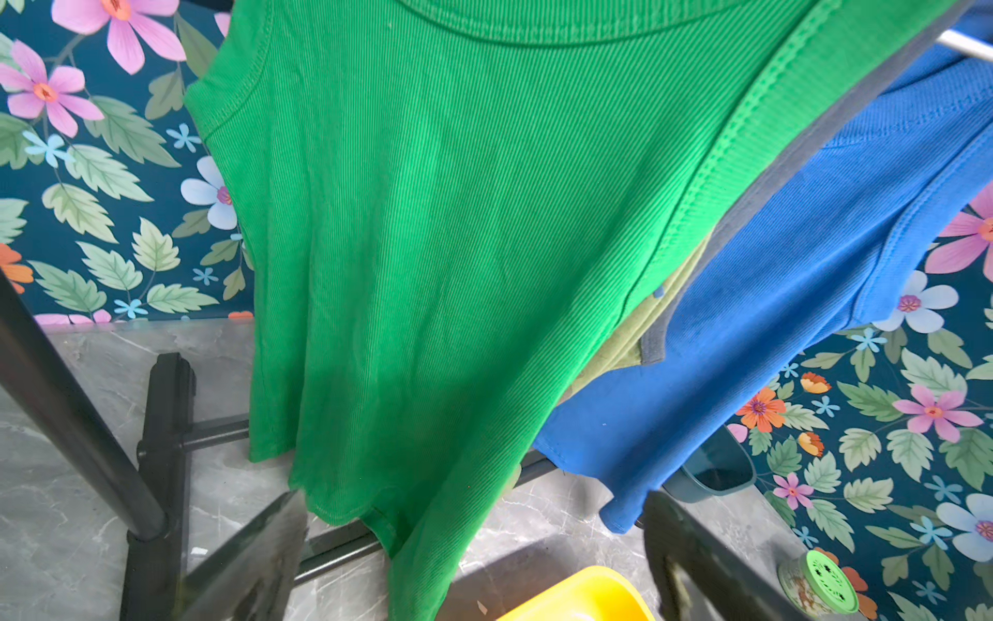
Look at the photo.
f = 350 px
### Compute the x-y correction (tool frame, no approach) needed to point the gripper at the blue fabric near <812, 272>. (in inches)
The offset is 9.0 inches to the right and 0.1 inches up.

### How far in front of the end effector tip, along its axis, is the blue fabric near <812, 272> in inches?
It's 6.3 inches.

